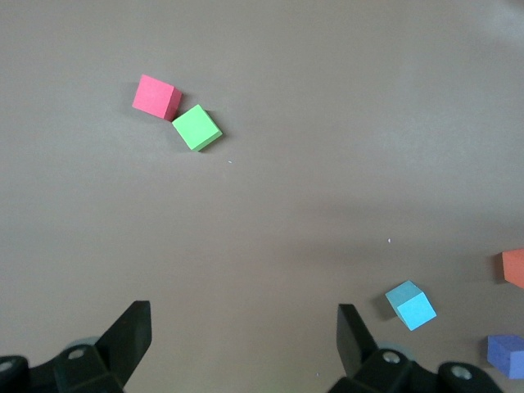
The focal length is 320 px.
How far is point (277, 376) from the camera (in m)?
0.69
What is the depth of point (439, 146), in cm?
63.4
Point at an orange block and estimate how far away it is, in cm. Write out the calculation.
Location: (512, 258)
Edge pixels: (512, 250), (512, 282)
Size in pixels = 282 − 250 = 32 px
Actual size ≈ 6.4 cm
Distance = focal length × actual size / size in pixels = 320 × 6.4 / 32 = 64.0 cm
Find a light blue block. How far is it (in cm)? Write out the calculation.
Location: (410, 303)
Edge pixels: (396, 313), (425, 296)
Size in pixels = √((425 − 396)² + (313 − 296)²) = 34 px
Actual size ≈ 6.4 cm
Distance = focal length × actual size / size in pixels = 320 × 6.4 / 34 = 60.2 cm
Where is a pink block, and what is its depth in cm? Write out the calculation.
Location: (157, 97)
Edge pixels: (137, 90), (178, 106)
Size in pixels = √((178 − 137)² + (106 − 90)²) = 44 px
Actual size ≈ 7.6 cm
Distance = focal length × actual size / size in pixels = 320 × 7.6 / 44 = 55.3 cm
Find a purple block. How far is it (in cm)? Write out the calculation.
Location: (504, 348)
Edge pixels: (505, 335), (505, 374)
Size in pixels = 374 − 335 = 39 px
Actual size ≈ 7.7 cm
Distance = focal length × actual size / size in pixels = 320 × 7.7 / 39 = 63.2 cm
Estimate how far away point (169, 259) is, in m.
0.65
